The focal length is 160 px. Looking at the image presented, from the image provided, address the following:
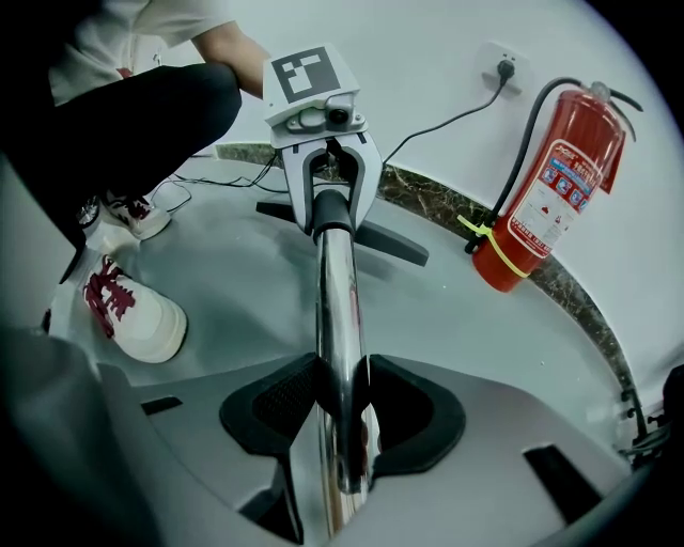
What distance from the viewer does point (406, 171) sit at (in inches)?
14.16

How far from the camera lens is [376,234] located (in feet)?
0.622

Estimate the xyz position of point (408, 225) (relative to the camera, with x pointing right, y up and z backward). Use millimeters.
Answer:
(164, 124, -379)

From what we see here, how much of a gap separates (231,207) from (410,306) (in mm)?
487

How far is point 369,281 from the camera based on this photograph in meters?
0.264

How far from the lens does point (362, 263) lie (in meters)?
0.287

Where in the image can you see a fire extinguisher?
[546,183]

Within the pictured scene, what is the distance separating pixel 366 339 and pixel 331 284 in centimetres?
12.9

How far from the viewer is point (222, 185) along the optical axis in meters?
0.452

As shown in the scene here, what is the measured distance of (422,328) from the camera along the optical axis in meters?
0.222

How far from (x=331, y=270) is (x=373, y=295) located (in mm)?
148

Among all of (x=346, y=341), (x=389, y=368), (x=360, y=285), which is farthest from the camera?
(x=360, y=285)

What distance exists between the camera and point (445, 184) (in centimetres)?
33.3

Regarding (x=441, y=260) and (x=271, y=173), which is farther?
(x=271, y=173)

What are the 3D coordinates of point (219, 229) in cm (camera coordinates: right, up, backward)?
(-28.6, 10.6, -31.1)

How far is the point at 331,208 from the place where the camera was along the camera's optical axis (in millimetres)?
157

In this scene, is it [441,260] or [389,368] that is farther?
[441,260]

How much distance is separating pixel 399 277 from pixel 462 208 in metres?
0.276
